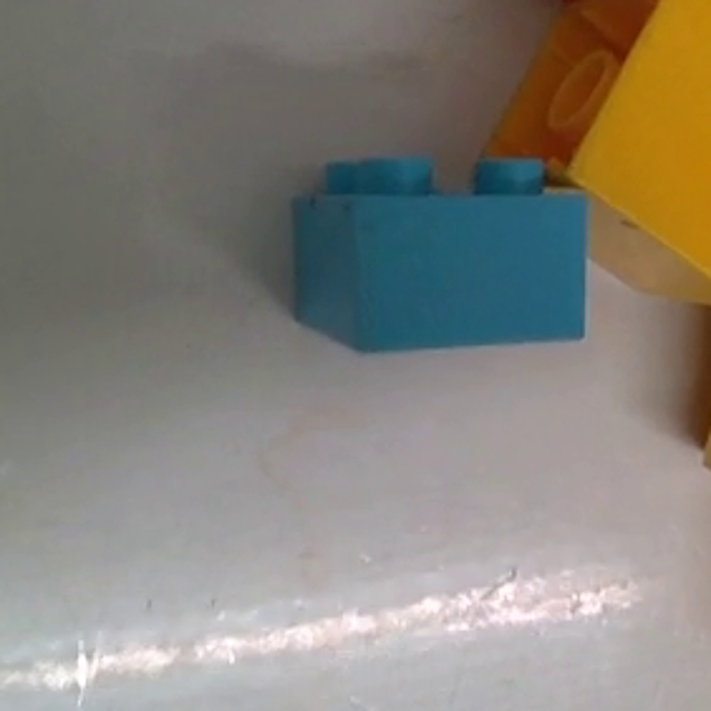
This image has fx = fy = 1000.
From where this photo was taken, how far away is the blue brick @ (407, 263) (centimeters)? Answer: ~12.1 cm.
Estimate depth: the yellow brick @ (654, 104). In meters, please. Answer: ~0.130 m.
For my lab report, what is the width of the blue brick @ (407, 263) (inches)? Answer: ~0.7 in.
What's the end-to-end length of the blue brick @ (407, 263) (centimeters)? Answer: ~4.1 cm.
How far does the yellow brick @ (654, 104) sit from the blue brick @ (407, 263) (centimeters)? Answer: ~4.0 cm.
